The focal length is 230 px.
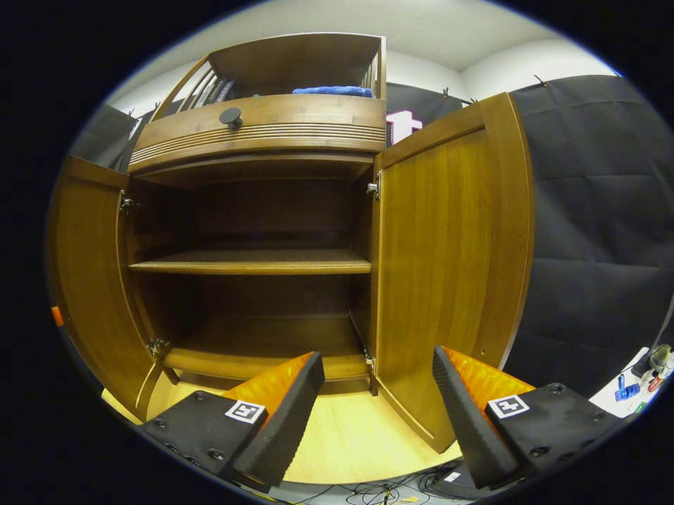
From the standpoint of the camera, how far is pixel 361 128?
366 millimetres

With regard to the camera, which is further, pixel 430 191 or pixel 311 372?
pixel 430 191

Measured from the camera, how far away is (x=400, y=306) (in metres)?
0.33

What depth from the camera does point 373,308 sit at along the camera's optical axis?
43.1cm

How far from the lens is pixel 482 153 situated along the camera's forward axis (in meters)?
0.15

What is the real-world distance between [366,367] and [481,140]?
562mm

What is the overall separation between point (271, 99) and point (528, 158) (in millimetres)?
432

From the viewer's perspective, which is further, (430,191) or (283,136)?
(283,136)

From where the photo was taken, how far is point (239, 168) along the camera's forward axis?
0.43m

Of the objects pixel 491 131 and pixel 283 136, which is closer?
pixel 491 131

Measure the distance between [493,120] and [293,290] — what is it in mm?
776

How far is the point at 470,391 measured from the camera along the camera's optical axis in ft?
0.24

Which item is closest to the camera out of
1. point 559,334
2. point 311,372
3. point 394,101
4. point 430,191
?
point 311,372

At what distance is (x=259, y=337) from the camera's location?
2.104 ft

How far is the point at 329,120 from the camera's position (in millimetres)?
354

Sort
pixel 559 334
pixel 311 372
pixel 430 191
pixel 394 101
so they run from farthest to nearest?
pixel 394 101 → pixel 559 334 → pixel 430 191 → pixel 311 372

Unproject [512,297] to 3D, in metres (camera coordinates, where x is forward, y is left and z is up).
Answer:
(0.133, -0.134, -0.039)

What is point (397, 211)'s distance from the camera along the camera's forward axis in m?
0.33

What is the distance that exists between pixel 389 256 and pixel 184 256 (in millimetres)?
515

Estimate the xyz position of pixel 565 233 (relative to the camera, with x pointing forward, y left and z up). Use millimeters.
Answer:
(498, -809, 90)

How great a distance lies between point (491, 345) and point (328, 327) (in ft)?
2.07

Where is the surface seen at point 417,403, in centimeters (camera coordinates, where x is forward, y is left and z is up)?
(27.8, -12.0, -28.6)

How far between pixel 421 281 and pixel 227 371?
0.52 meters
